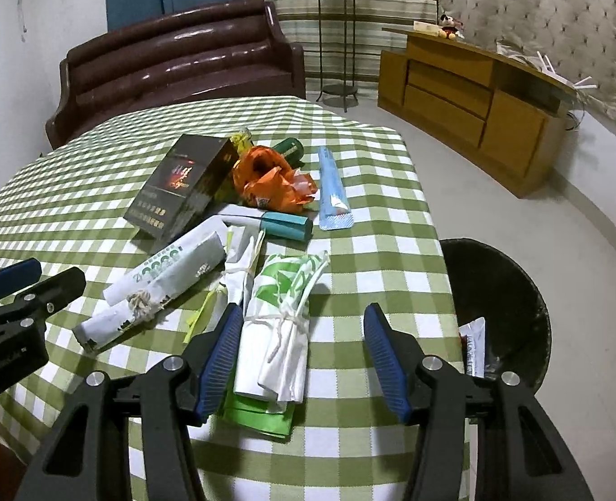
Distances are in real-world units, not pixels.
1. Report the point-to-point distance between the point at (234,157) and the point at (394,302).
15.0 cm
2. Compute the depth of the point at (268,137) in camera coordinates.
28.1 cm
3. Let me know the depth of the point at (344,462).
9.1 cm
4. Is the point at (101,156) at a shallower depth than the point at (234,157)? Write 1 for yes and 0 for no.
0
5. Work out how far the point at (458,249) is from the point at (344,462).
30.2 cm
6. Please report the distance between the lens and the point at (394,302).
14.1 cm
7. Which would the camera see as farther away: the point at (458,249) or the point at (527,179)?
the point at (527,179)
